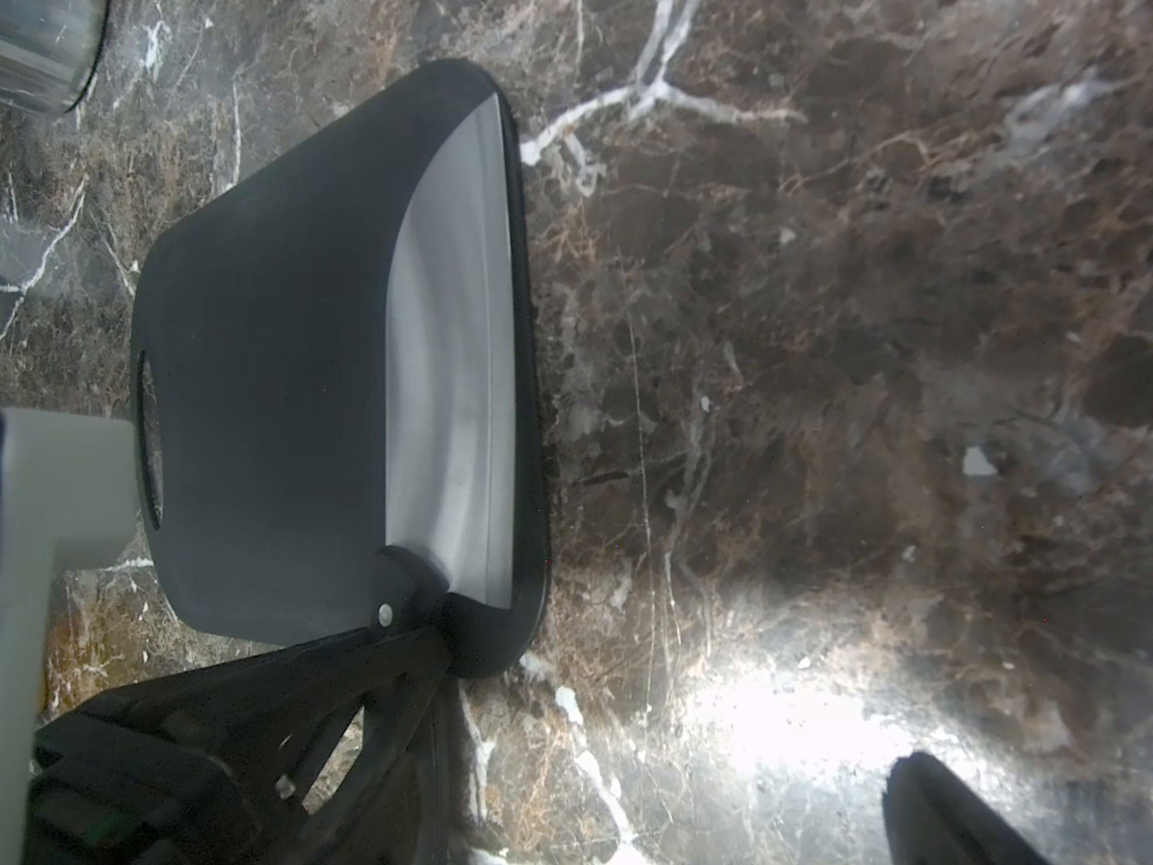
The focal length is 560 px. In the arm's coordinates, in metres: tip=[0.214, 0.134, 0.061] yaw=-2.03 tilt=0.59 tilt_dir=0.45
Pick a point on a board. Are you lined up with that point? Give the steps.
Board: pixel (272, 384)
Spot straight below the gripper: (749, 642)
Gap right in the picture ≈ -0.201 m
Gap up in the picture ≈ 0.062 m
Picture right, in the arm's axes = (cos(yaw), sin(yaw)) = (cos(-2.03), sin(-2.03)) = (-0.443, -0.896)
Picture up, in the arm's axes = (-sin(yaw), cos(yaw)) = (0.896, -0.443)
Move = gap right * picture right + gap up * picture up = -0.201 * (-0.443, -0.896) + 0.062 * (0.896, -0.443) = (0.145, 0.153) m
New position = tip + move = (0.214, 0.134) + (0.145, 0.153) = (0.359, 0.287) m
Distance to move = sqrt(0.145^2 + 0.153^2) = 0.211 m
Lined up (within 0.02 m)? 0.211 >= 0.02, so no
